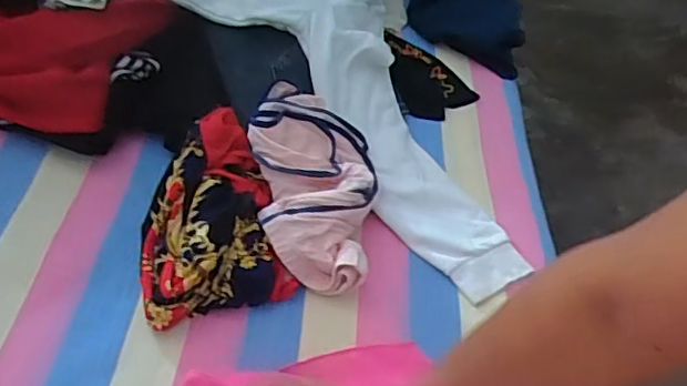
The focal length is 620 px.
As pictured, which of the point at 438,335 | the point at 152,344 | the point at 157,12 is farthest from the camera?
the point at 157,12

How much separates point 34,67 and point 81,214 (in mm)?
195

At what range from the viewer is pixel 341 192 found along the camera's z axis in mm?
645

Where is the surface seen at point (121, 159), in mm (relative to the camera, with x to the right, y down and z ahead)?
(-261, -40, 726)

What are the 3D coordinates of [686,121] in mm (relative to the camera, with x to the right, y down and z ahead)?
(964, -201, 1740)

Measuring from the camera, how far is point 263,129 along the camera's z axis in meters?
0.686

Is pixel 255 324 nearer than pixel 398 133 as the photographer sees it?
Yes

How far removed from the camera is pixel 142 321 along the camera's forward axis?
0.583 metres

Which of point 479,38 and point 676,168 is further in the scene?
point 676,168

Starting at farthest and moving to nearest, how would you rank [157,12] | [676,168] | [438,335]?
[676,168] > [157,12] > [438,335]

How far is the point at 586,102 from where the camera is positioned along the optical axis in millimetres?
1739

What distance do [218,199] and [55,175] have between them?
0.191m

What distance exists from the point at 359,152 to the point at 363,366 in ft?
0.846

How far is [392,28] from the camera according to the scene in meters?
0.941

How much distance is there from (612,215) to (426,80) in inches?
32.67

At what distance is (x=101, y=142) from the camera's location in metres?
0.717

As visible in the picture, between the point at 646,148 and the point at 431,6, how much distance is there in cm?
95.1

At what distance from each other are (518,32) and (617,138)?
81.5cm

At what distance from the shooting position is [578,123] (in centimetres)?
169.8

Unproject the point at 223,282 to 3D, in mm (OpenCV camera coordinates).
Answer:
(-119, 88, 613)

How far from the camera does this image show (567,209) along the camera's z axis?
4.862ft

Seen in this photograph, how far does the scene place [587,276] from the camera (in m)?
0.341
